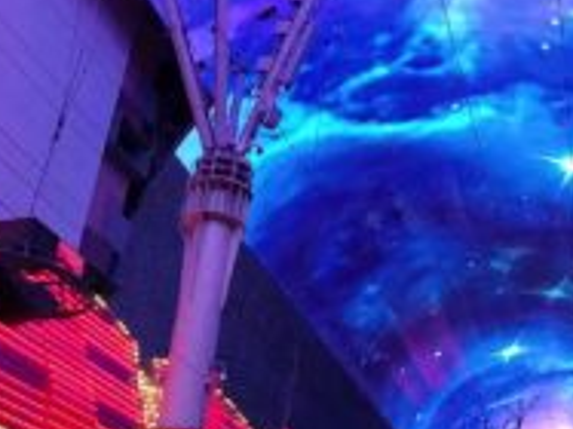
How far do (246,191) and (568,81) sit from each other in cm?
1569

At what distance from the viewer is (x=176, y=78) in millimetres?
28919

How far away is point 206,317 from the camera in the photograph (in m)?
22.5

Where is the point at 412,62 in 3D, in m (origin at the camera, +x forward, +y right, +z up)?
(35.41, 4.14, 4.96)

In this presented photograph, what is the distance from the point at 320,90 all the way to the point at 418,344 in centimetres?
2217

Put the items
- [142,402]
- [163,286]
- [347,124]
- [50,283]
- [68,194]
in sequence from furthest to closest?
1. [347,124]
2. [163,286]
3. [68,194]
4. [142,402]
5. [50,283]

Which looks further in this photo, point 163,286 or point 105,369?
point 163,286

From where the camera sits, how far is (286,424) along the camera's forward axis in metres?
37.1

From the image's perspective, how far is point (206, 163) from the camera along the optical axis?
23.8m

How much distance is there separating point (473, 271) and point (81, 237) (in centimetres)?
2843

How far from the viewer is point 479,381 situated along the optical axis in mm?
64273

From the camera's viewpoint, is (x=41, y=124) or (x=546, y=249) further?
(x=546, y=249)

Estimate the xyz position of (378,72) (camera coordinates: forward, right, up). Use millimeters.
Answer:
(35277, 3027, 4619)

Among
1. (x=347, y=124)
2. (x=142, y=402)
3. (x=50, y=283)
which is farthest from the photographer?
(x=347, y=124)

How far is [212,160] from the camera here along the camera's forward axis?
2375 cm

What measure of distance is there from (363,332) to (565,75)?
57.9 ft

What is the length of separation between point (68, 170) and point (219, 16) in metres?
4.66

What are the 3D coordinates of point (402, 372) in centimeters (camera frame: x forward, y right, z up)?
(5513, 596, -792)

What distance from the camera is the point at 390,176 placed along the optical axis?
40695 mm

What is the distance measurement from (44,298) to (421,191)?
94.8 feet

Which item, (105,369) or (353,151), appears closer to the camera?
(105,369)

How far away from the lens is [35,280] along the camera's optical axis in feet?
49.2

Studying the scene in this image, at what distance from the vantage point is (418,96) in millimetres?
36934
